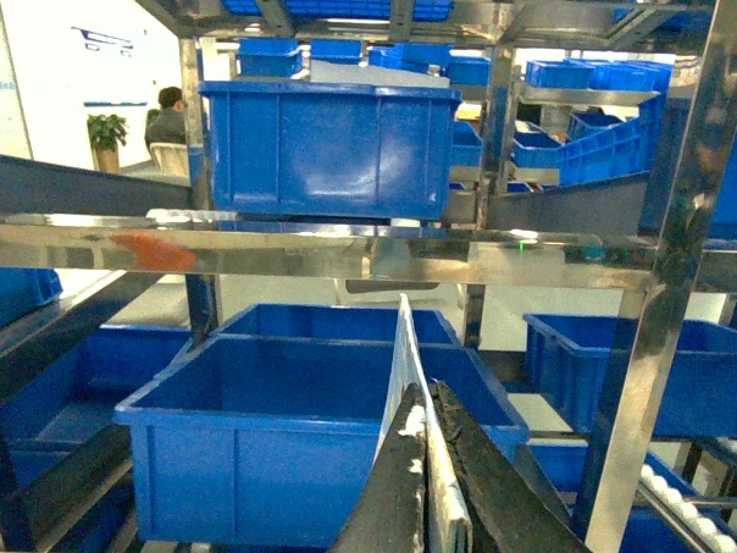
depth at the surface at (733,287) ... 15.5 in
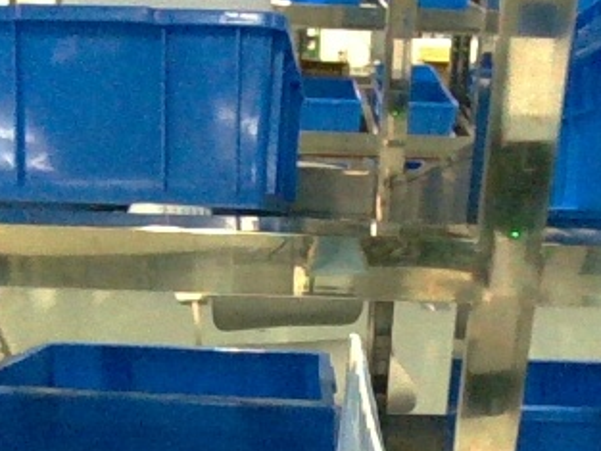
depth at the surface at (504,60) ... 16.1 in
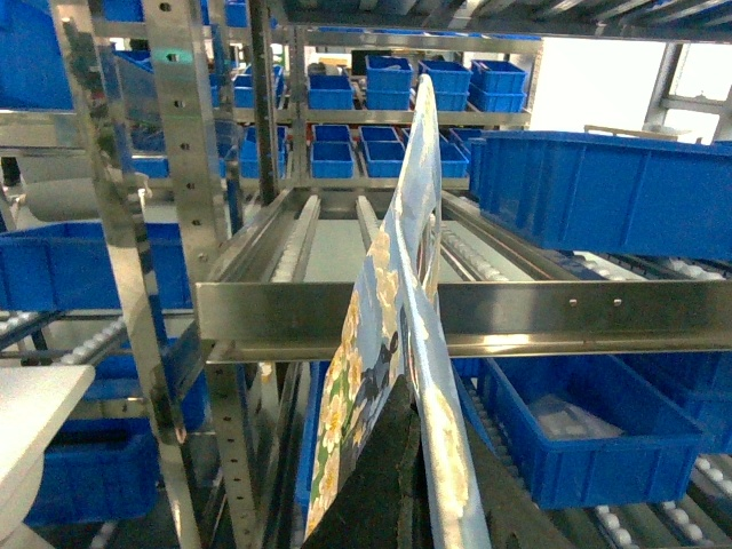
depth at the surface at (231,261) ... 25.1 in
